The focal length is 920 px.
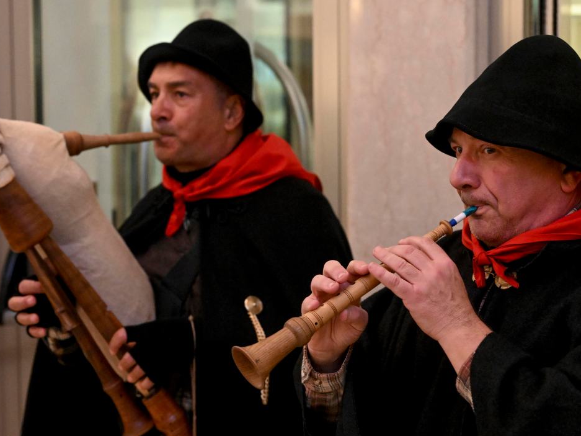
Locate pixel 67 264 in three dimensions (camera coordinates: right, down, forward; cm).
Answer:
(-59, 12, 248)

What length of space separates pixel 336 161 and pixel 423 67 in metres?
0.59

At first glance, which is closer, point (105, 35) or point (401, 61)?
point (401, 61)

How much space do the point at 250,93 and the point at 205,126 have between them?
0.60 ft

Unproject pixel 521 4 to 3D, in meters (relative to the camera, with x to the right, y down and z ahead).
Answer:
(0.66, -0.61, 2.64)

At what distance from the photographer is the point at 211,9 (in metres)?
3.57

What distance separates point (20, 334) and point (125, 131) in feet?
3.23

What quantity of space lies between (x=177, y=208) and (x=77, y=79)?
1358 mm

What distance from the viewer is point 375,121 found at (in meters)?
2.85

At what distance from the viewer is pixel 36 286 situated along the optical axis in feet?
8.81

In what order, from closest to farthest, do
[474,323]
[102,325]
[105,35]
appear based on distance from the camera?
[474,323] → [102,325] → [105,35]

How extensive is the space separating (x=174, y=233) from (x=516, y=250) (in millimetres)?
1336

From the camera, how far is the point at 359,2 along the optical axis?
2858 mm

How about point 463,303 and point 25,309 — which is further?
point 25,309

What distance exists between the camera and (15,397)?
395 cm

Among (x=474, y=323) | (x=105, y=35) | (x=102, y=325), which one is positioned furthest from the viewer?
(x=105, y=35)

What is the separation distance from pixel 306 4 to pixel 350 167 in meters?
0.69

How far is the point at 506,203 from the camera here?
5.87ft

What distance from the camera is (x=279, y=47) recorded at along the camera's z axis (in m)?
3.37

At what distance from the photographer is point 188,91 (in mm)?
2823

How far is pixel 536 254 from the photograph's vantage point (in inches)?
70.9

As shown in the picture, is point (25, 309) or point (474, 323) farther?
point (25, 309)

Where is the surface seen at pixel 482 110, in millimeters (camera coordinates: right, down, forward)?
(364, -203, 1746)
